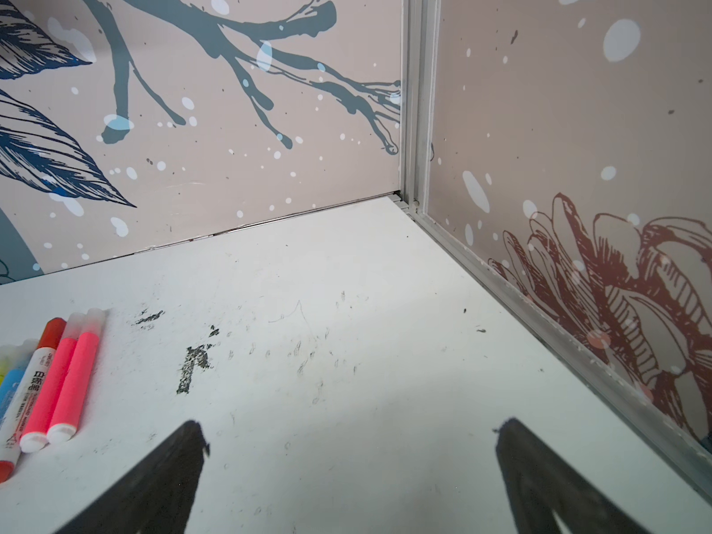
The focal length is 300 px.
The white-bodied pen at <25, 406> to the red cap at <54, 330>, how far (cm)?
Around 8.0 cm.
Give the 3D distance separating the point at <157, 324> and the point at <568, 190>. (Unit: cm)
Looks like 40.9 cm.
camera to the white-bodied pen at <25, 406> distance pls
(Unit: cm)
The camera is 22.4 cm from the white-bodied pen at <25, 406>.
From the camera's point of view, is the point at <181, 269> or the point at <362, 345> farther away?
That would be the point at <181, 269>.
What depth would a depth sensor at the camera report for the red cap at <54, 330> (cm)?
Looks like 28.1 cm.
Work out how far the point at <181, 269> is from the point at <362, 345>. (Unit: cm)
I'd say 25.7 cm.
